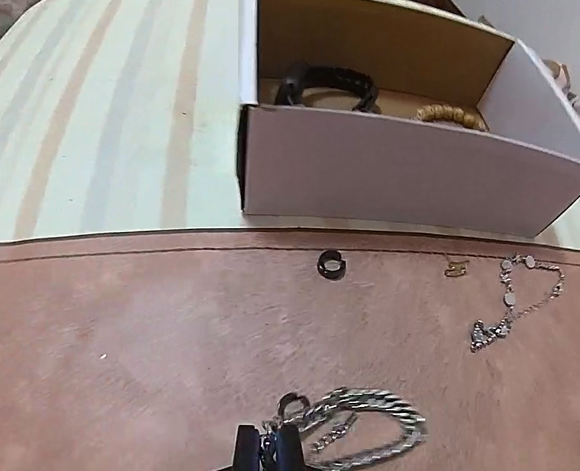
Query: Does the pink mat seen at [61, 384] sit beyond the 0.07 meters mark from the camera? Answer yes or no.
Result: Yes.
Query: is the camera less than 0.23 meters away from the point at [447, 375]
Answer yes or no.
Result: Yes.
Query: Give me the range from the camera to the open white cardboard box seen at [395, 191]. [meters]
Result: About 0.187 meters.
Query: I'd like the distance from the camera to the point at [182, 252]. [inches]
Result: About 7.4 inches.
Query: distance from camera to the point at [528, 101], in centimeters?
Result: About 22.4 centimeters.
